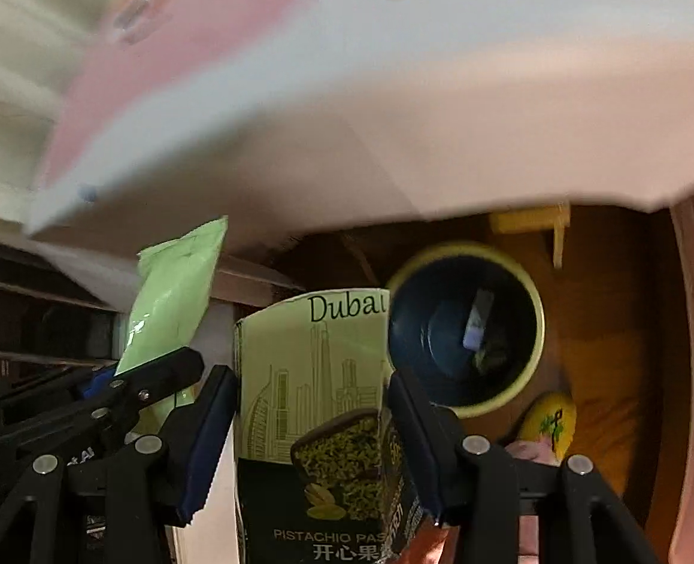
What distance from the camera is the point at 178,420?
0.280ft

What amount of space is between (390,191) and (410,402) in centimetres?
12.3

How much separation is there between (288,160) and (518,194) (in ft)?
0.41

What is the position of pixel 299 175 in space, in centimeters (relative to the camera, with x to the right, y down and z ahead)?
(-2.3, -5.1, 17.2)

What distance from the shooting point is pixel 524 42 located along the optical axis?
0.09m

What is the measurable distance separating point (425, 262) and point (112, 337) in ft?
1.93

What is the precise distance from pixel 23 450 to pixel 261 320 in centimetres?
10.6

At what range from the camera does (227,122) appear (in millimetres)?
136

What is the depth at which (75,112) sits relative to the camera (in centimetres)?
23.9

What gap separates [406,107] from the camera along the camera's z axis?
0.12m

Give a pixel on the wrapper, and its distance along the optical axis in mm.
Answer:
(175, 294), 152 mm

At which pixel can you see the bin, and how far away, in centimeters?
(534, 330), 44.0 centimeters

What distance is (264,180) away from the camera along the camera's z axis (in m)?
0.18

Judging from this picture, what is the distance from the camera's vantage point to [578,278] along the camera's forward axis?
2.002ft

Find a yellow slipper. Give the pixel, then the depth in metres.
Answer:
(552, 425), 0.572 metres

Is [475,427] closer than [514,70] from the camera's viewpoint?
No

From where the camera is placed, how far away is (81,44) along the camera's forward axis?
14.29 inches

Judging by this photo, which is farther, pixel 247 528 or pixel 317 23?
pixel 317 23

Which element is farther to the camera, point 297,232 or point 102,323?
point 102,323

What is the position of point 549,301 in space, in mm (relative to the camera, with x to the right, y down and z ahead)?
(387, 38, 628)
